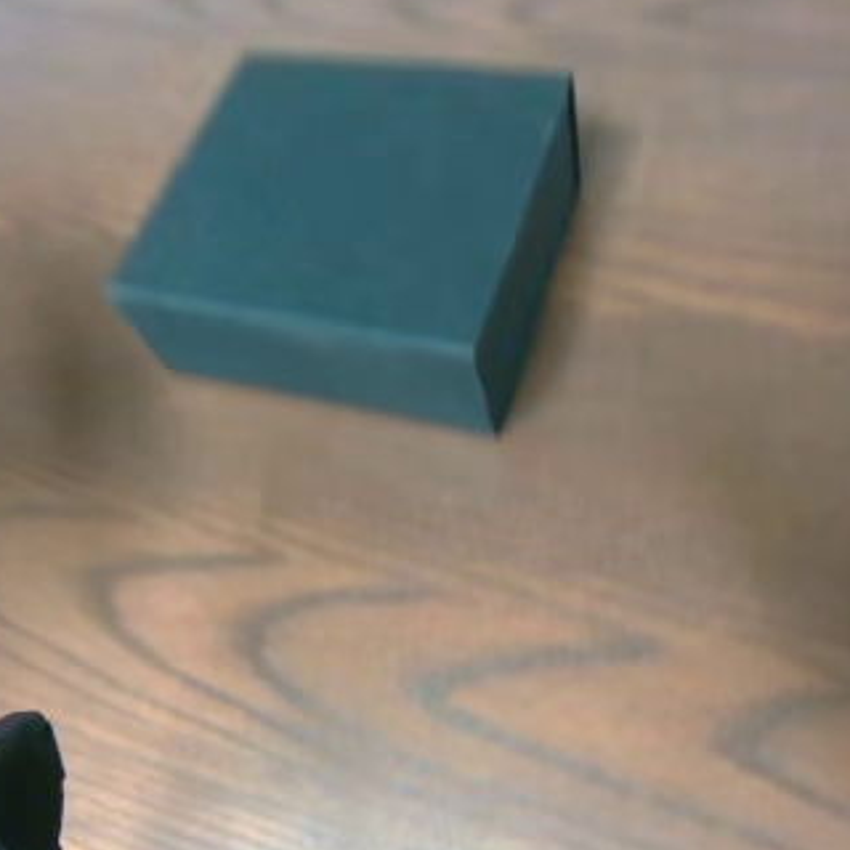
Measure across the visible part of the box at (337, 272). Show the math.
Physical span ≈ 18.7 cm
Edges: (314, 394), (379, 63)
Span in pixels = √((379 - 314)² + (394 - 63)²) = 337 px
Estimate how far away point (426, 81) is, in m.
0.465
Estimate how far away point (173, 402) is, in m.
0.503
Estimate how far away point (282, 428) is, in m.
0.481
